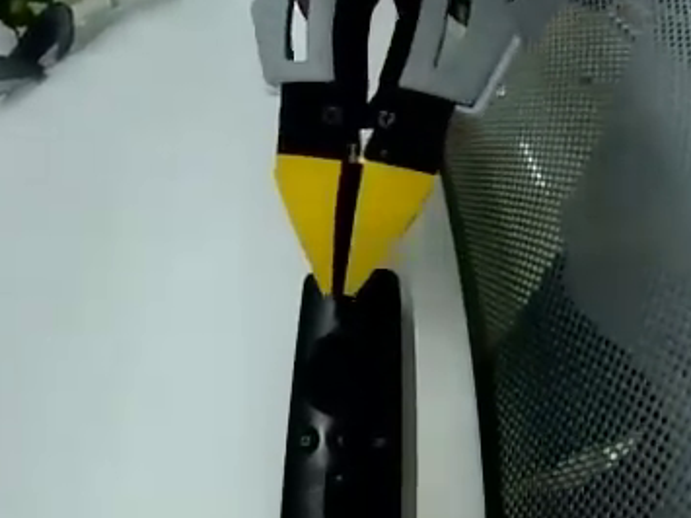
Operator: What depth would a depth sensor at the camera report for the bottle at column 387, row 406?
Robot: Not in the image.
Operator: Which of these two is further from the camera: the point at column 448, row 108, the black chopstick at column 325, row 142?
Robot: No black chopstick in this image.
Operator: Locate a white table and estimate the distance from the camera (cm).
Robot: column 51, row 415, 14.3 cm
